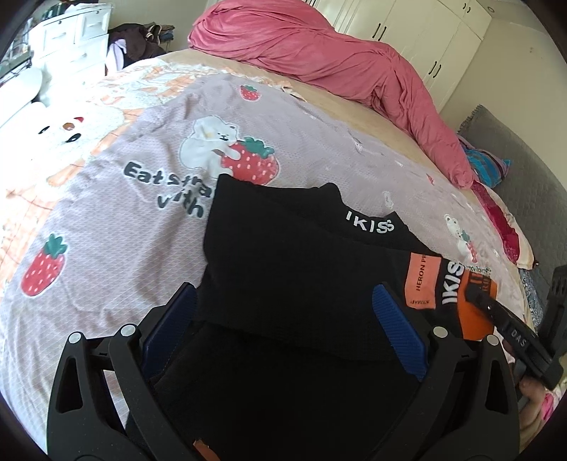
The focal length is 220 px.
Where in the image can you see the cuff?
(471, 312)

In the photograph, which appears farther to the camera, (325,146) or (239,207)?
(325,146)

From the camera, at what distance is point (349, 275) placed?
215mm

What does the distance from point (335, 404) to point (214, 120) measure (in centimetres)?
41.5

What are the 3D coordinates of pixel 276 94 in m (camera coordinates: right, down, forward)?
(-0.018, -0.345, 0.499)

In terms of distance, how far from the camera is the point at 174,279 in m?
0.172

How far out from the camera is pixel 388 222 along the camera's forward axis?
31.7cm

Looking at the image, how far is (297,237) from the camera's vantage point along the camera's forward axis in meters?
0.222

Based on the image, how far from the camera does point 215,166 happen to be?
0.267 m

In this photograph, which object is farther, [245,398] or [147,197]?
[147,197]

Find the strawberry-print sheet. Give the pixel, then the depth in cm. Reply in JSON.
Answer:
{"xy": [141, 212], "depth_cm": 19.2}

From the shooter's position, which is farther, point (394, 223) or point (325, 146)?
point (325, 146)

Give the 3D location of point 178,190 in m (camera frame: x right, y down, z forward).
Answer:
(-0.116, -0.038, 0.220)

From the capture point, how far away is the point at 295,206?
0.861ft

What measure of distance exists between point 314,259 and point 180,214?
0.143 m

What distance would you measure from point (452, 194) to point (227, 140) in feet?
2.439

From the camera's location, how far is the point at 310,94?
0.717 meters

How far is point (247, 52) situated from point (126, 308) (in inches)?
41.35

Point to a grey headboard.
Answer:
(524, 170)

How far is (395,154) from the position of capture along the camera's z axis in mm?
573

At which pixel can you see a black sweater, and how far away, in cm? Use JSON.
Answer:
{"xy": [283, 255], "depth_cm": 20.5}
